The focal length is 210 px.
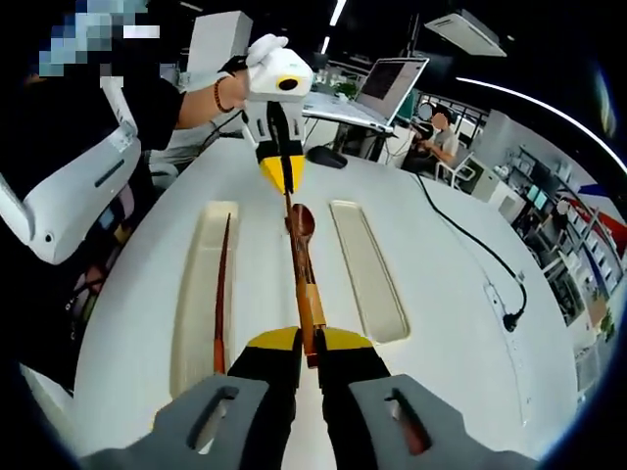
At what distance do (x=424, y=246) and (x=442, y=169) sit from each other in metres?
2.141

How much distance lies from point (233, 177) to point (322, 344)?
1.131 feet

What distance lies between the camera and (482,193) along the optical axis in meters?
2.204

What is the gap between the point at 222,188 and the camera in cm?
32.5

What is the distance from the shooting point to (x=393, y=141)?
1.660 meters

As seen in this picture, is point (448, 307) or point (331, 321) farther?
point (448, 307)

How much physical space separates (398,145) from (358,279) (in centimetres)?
186.5

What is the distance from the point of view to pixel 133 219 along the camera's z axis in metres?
0.217

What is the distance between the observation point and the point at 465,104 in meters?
3.439

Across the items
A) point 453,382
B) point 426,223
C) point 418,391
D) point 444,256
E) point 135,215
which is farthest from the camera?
point 426,223

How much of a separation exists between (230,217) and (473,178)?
136.51 inches

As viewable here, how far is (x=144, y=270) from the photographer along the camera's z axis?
17.9 cm

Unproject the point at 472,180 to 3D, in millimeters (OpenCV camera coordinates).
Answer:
(2503, -836, 2386)

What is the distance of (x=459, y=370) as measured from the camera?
0.159 m

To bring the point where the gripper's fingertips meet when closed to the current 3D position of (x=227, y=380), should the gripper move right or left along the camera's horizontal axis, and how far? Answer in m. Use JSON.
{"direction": "left", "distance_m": 0.039}

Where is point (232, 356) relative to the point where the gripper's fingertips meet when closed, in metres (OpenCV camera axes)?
(-0.078, 0.050, 0.019)

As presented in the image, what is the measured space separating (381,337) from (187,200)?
0.328 meters

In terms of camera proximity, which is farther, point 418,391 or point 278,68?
point 278,68

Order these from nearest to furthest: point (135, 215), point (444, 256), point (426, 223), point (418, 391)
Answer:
point (418, 391), point (135, 215), point (444, 256), point (426, 223)

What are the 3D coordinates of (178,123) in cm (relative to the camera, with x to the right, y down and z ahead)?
(-27.1, -22.9, 31.8)

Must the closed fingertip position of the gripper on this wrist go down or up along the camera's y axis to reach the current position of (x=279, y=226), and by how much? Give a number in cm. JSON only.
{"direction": "up", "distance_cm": 6.7}

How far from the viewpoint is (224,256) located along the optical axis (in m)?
0.222

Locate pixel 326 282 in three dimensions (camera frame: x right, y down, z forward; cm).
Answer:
(1.9, 5.4, 23.0)

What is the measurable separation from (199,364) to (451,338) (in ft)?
0.926

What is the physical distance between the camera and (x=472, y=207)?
22.69 inches

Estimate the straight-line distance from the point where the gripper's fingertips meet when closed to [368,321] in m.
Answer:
0.096

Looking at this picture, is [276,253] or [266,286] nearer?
[266,286]
